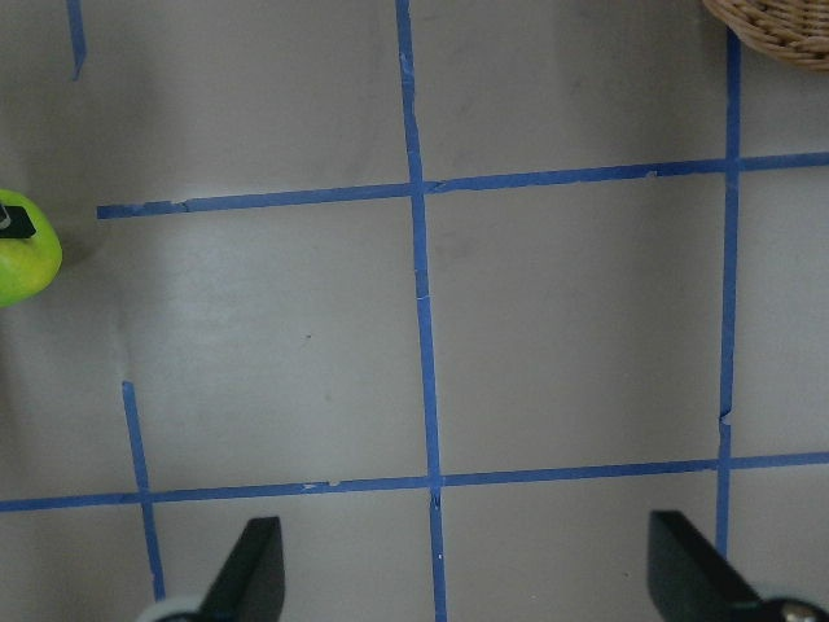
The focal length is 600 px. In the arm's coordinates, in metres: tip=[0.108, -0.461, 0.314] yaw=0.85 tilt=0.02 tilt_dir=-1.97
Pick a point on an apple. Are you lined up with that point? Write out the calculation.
Apple: at (30, 262)
Spot straight below the gripper: (439, 337)
Error right in the picture ≈ -0.278 m
Error up in the picture ≈ 0.069 m
Picture right, in the arm's axes = (cos(yaw), sin(yaw)) = (cos(0.85), sin(0.85)) = (0.660, 0.751)
Picture up, in the arm's axes = (-sin(yaw), cos(yaw)) = (-0.751, 0.660)
Move = error right * picture right + error up * picture up = -0.278 * (0.660, 0.751) + 0.069 * (-0.751, 0.660) = (-0.235, -0.163) m
Target = tip + move = (0.108, -0.461) + (-0.235, -0.163) = (-0.127, -0.624) m
Distance to move = sqrt((-0.235)^2 + (-0.163)^2) = 0.286 m
Lined up (within 0.02 m)? 0.286 >= 0.02, so no
